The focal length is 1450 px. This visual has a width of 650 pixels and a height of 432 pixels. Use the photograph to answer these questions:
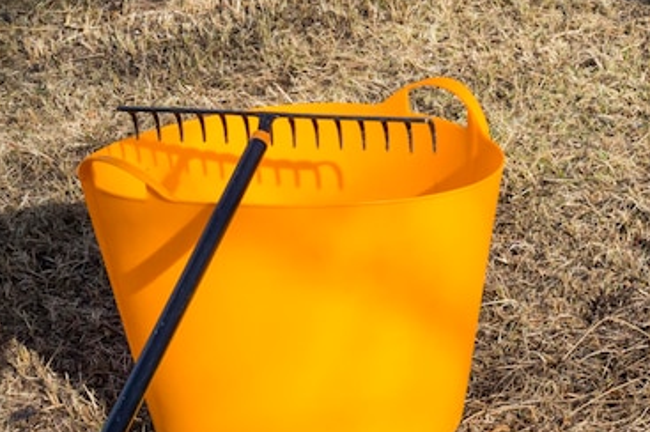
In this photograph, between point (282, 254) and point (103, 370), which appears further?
point (103, 370)

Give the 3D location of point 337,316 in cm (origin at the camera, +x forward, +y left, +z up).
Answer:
(248, -2, -17)

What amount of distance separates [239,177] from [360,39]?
220cm

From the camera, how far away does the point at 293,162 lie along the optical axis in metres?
2.94

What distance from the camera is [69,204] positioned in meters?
3.75

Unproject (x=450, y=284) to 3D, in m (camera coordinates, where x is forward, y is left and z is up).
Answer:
(2.57, -0.22, -0.12)

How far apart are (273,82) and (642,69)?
3.47 feet

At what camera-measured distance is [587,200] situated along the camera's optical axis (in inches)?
141

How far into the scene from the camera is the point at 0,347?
10.6ft

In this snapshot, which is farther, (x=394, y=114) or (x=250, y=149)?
(x=394, y=114)

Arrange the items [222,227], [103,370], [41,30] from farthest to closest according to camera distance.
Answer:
[41,30]
[103,370]
[222,227]

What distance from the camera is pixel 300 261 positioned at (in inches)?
95.6

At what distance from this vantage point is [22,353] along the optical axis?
3.17 m

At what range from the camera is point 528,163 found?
3.73 meters

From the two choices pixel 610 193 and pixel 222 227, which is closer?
pixel 222 227

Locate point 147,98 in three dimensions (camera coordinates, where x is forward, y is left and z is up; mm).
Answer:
(4177, 509, 338)

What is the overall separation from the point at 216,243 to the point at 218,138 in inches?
30.5

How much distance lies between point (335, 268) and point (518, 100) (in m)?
1.69

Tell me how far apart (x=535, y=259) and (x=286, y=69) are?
118cm

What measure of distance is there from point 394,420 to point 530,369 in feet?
1.79

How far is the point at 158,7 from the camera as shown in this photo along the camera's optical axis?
15.1 ft

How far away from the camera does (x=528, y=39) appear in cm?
428

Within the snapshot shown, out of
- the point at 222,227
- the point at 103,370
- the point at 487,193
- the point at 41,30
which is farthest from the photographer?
the point at 41,30
